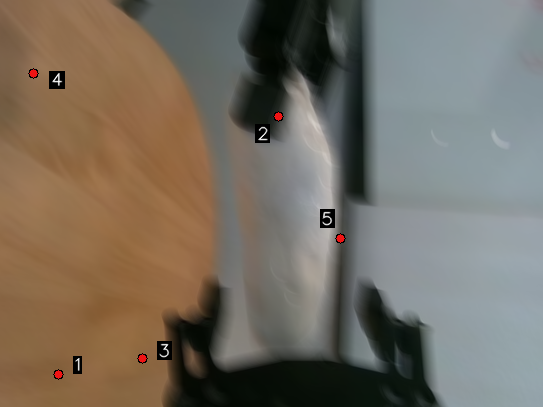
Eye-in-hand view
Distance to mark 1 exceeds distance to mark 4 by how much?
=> 4.1 centimetres
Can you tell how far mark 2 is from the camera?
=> 13.2 centimetres
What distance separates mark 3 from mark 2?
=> 37.9 centimetres
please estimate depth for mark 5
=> 70.9 centimetres
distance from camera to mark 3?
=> 39.9 centimetres
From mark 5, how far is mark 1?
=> 54.8 centimetres
